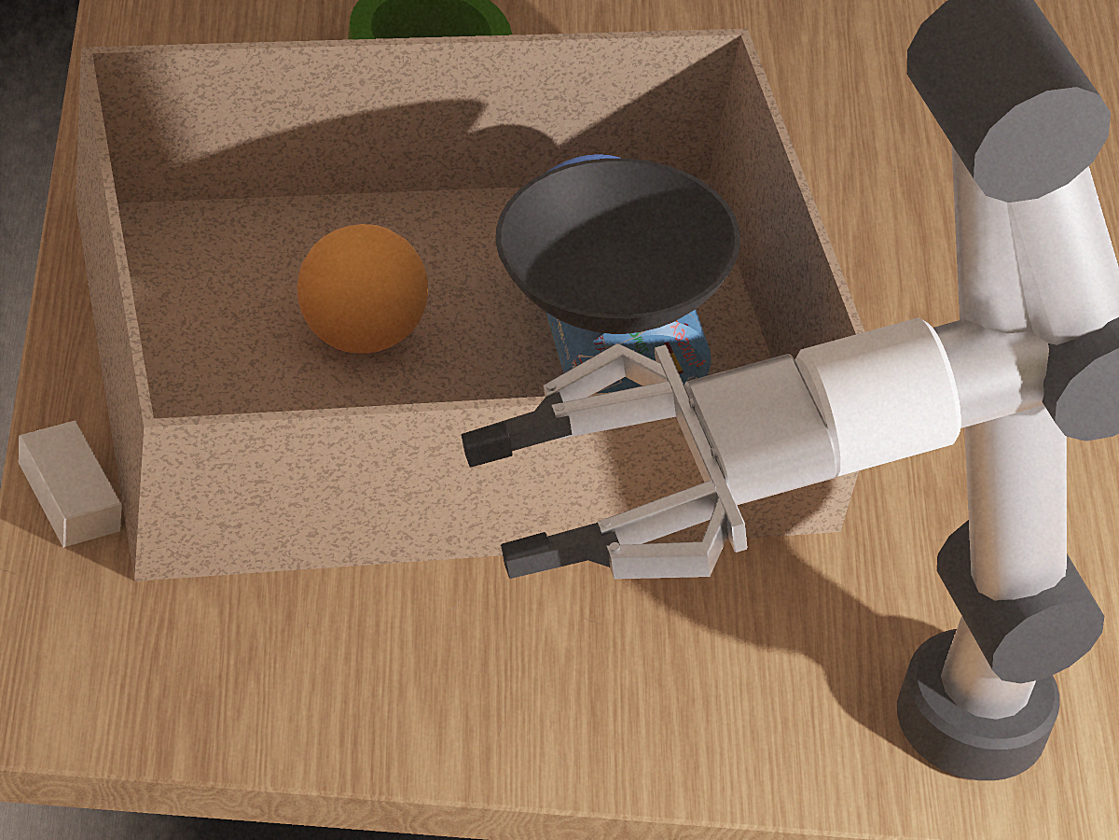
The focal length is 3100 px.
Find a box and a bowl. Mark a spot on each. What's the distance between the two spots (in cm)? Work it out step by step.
Box: pixel (69, 483), depth ≈ 167.1 cm
Bowl: pixel (617, 244), depth ≈ 176.5 cm
Difference across the image ≈ 32.7 cm
Depth difference = 176.5 - 167.1 = 9.4 cm
Total distance = √(difference across the image² + depth difference²) = √(32.7² + 9.4²) = 34.0 cm
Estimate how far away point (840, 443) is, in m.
1.381
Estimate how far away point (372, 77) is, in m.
1.829
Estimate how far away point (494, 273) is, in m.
1.862
